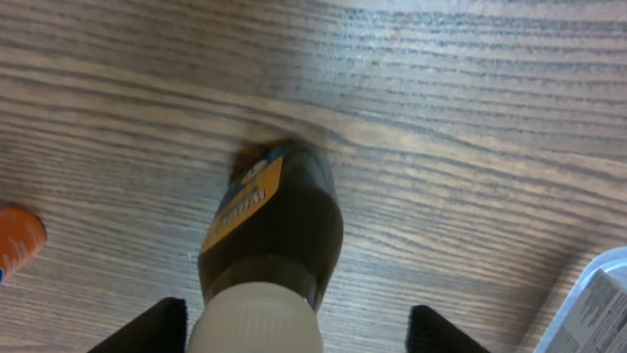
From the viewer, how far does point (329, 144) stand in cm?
16.7

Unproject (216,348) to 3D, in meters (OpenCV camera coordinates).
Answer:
(-0.017, 0.031, 0.067)

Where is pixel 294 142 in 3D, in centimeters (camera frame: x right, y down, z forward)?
(-0.8, -1.5, 16.6)

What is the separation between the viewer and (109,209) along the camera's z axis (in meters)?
0.176

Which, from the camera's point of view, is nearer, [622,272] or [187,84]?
[187,84]

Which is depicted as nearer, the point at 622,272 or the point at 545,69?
the point at 545,69

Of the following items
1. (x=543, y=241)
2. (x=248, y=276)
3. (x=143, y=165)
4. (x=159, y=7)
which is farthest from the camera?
(x=543, y=241)

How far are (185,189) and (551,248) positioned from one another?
180 mm

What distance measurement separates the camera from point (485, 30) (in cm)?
15.2

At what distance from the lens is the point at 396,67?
15.6 cm

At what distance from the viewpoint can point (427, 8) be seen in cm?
14.8

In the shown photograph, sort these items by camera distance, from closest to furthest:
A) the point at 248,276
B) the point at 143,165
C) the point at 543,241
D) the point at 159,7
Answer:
the point at 248,276 < the point at 159,7 < the point at 143,165 < the point at 543,241

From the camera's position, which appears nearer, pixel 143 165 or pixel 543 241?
pixel 143 165

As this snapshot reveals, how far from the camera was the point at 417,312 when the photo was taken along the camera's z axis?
0.295 ft

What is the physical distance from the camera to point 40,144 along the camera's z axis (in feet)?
0.534

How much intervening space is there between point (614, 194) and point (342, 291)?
0.445ft

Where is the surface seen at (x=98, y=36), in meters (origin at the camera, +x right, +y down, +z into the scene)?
(-0.086, -0.056, 0.148)

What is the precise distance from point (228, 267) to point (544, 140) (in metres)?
0.149

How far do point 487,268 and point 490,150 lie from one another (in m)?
0.063

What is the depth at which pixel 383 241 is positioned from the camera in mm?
186

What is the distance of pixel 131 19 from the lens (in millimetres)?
146

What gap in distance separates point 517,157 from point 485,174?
16 mm

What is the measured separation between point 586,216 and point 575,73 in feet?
0.230
